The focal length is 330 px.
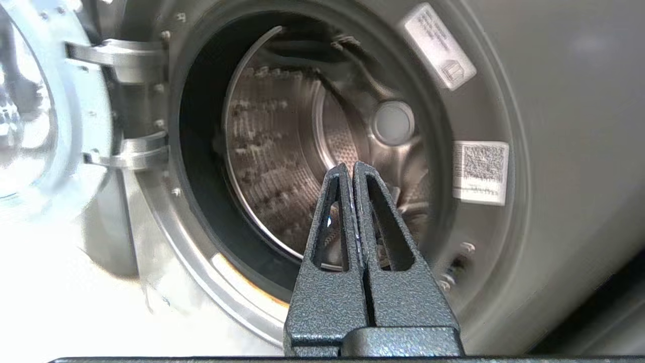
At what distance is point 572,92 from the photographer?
11.84 inches

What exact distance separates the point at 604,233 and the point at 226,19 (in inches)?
19.00

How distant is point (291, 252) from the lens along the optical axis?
585 millimetres

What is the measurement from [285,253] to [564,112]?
44.7cm

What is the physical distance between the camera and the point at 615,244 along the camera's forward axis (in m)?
0.34

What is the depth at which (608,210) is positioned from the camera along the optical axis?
0.33 metres

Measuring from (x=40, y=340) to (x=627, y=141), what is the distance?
114.0 cm

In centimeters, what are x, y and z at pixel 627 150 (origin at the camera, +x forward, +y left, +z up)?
(30.0, -27.6, 2.6)

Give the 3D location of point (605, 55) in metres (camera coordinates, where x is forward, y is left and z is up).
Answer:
(0.280, -0.239, 0.105)

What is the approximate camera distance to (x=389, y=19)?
347 mm

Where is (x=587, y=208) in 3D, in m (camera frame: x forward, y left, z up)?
(0.331, -0.266, -0.030)

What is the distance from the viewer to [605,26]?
0.27m

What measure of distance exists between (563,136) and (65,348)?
1.05 m

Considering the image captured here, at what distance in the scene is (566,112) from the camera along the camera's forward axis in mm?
308

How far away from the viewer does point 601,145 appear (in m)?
0.31

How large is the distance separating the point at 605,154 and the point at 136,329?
99.6 cm

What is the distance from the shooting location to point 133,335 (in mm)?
822

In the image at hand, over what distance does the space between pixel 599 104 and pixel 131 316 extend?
1.03 m
